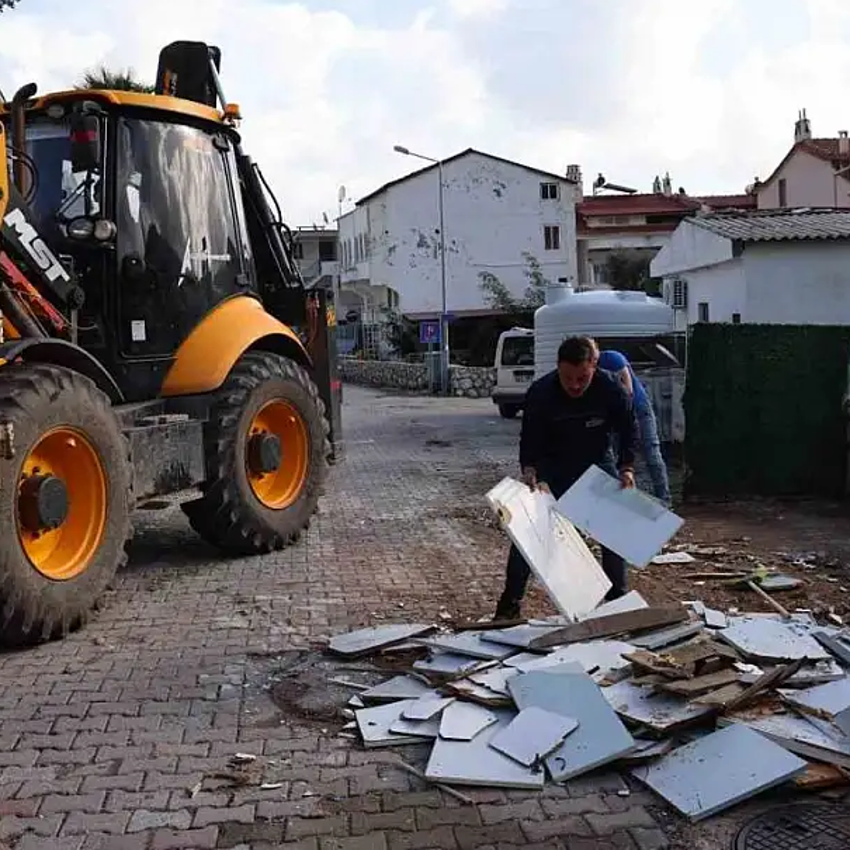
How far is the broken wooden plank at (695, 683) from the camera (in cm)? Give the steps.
Opposite edges: (662, 690), (738, 673)
Real span ≈ 32.4 cm
Span in pixels = √((738 − 662)² + (690 − 673)²) = 78 px
Focal length ≈ 1090 px
Distance from the camera = focal length × real span / span in pixels = 1090 × 32.4 / 78 = 452.8 cm
